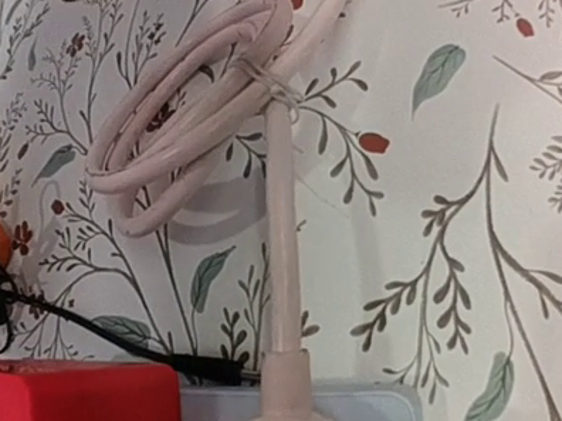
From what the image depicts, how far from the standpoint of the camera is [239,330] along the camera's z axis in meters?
0.164

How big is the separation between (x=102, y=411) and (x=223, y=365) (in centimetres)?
5.9

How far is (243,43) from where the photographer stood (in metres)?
0.187

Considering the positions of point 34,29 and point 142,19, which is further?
point 34,29

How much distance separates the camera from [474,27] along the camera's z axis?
15.6 cm

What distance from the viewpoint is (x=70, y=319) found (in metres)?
0.191

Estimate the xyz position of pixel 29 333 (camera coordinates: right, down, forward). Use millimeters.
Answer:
(-121, 56, 205)

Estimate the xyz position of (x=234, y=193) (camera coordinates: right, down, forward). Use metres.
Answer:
(-0.017, -0.006, 0.176)

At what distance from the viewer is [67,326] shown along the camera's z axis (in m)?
0.195

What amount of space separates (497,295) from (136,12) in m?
0.207

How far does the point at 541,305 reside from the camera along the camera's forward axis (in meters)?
0.128

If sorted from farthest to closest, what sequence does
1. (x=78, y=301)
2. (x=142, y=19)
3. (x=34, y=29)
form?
(x=34, y=29), (x=142, y=19), (x=78, y=301)

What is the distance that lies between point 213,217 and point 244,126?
0.118 feet

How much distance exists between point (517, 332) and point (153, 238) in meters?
0.135

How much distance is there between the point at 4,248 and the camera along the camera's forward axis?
21.8cm

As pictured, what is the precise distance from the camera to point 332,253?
0.515 ft

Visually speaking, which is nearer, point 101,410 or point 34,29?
point 101,410

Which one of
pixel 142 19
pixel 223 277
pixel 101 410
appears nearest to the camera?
pixel 101 410

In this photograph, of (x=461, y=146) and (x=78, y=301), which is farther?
(x=78, y=301)

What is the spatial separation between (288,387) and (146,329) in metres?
0.094

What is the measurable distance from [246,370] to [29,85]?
0.202 m

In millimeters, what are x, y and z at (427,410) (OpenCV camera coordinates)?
(44, 61, 134)

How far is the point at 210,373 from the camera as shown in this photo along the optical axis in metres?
0.158
